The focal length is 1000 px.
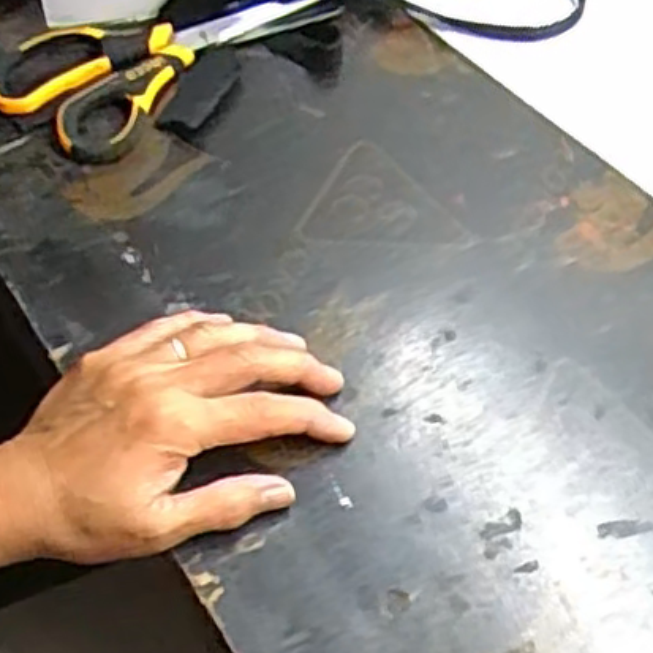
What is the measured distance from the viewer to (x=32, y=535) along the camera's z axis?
16.34 inches

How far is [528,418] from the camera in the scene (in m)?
0.467

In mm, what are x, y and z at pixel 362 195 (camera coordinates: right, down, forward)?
(19, -71, 543)

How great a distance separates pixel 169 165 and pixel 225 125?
4.2 cm

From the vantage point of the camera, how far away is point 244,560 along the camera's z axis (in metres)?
0.428

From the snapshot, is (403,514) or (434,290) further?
(434,290)

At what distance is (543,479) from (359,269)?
141 millimetres

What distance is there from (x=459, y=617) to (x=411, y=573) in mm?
26

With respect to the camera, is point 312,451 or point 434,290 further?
point 434,290

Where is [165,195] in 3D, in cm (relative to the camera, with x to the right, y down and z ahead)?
(-8.7, -7.1, 54.1)

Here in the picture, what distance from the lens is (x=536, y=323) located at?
0.494 meters

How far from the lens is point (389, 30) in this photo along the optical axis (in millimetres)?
610

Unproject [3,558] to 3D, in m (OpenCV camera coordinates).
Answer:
(-0.136, 0.098, 0.418)

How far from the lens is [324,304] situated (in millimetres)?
502

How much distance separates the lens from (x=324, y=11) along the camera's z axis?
61.2cm

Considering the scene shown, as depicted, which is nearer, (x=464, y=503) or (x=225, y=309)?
(x=464, y=503)

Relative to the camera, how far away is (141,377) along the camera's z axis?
1.436 feet

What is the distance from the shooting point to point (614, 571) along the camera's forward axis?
42.9 cm

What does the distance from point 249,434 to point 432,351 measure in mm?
104

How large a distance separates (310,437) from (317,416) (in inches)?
0.52

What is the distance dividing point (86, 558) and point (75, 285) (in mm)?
151
